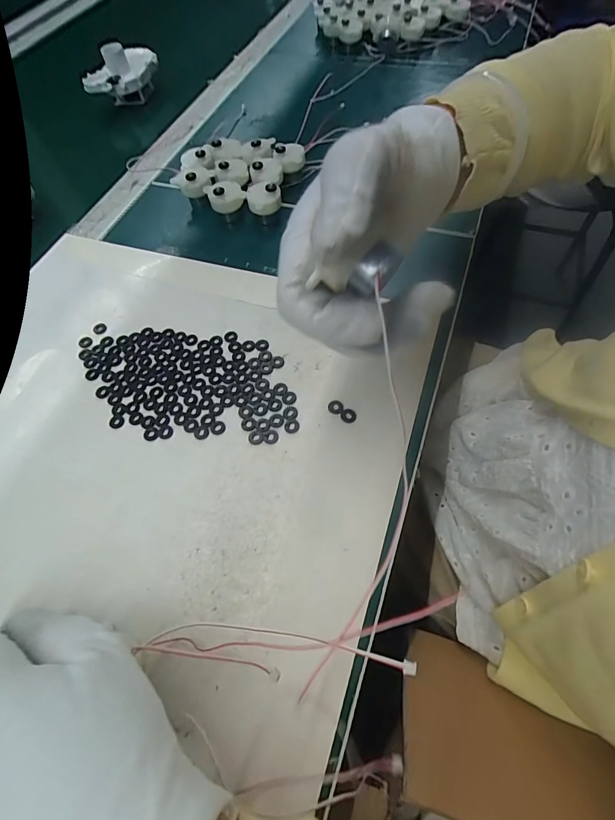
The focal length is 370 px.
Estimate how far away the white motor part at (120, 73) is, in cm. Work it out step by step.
Edges: (81, 78), (152, 78)
True size ~ 9.3 cm
Apparent size = 152 - 81 = 71 px
Depth = focal length * true size / apparent size = 370 * 9.3 / 71 = 48.5 cm
